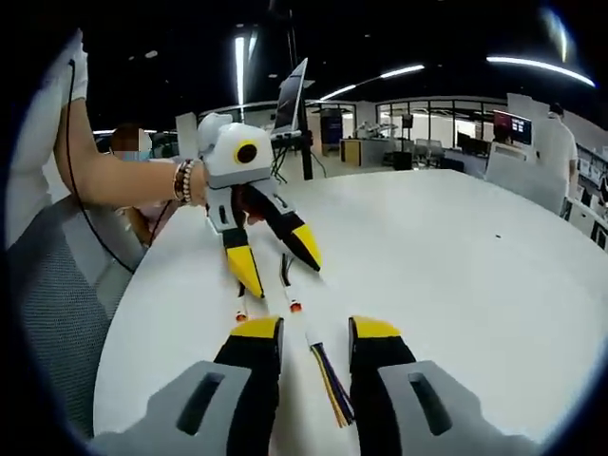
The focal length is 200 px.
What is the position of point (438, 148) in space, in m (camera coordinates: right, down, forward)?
(3.193, -2.070, 4.011)

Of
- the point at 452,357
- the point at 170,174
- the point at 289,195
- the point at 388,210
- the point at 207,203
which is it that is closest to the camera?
the point at 452,357

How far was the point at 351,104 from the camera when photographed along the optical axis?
5.36 meters

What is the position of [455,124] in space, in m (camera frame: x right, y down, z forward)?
(3.888, -2.863, 3.812)

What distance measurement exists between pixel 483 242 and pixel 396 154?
15.667 feet

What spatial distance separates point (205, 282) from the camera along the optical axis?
0.688 ft

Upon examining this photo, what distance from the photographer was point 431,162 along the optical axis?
4231 millimetres

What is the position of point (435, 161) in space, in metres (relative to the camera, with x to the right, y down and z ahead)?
(3.124, -1.760, 4.141)

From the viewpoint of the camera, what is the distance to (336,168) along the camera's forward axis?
466.5cm

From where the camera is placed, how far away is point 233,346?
75mm

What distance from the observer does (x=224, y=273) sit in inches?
8.89

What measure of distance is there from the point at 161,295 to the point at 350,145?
5.32 meters

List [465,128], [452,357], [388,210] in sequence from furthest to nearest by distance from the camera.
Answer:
[465,128]
[388,210]
[452,357]

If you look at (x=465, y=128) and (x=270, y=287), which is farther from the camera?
(x=465, y=128)

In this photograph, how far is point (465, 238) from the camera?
0.25 m

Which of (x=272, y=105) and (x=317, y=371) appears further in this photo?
(x=272, y=105)

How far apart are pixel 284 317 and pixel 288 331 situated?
0.61 inches

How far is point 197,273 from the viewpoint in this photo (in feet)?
0.74

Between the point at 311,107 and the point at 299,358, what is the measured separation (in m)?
6.50

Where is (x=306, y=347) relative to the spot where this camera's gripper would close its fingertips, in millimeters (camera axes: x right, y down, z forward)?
(-15, 35, 9)

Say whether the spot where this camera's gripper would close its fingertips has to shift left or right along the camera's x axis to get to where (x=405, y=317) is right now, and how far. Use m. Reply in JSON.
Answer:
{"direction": "right", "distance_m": 0.071}

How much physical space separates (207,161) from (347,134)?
20.901 ft

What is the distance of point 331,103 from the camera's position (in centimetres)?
530.7

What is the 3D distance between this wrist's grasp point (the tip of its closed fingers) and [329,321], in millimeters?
38

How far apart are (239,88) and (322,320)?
5839mm

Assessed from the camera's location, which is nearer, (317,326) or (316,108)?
(317,326)

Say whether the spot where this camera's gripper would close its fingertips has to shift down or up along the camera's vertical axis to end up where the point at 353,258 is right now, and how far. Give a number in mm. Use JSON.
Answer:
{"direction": "up", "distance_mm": 21}
